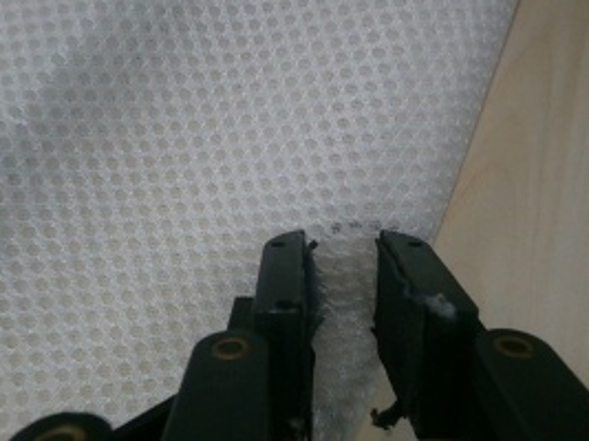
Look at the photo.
Operator: Which of the spot at column 466, row 135 and the spot at column 276, row 199 is at the greater distance from the camera? Tell me briefly.
Robot: It's the spot at column 466, row 135.
Operator: I need to know: is the spot at column 314, row 296 nearer the camera than the spot at column 54, row 217 is?
Robot: Yep
Operator: Work out which of the spot at column 523, row 111 and the spot at column 197, row 338 is closer to the camera. Tell me briefly.
Robot: It looks like the spot at column 197, row 338 is nearer.
Operator: So how far is the spot at column 276, row 199 from the cloth located at column 113, row 137, in centimetres? Tell me briefly.
Robot: 5 centimetres
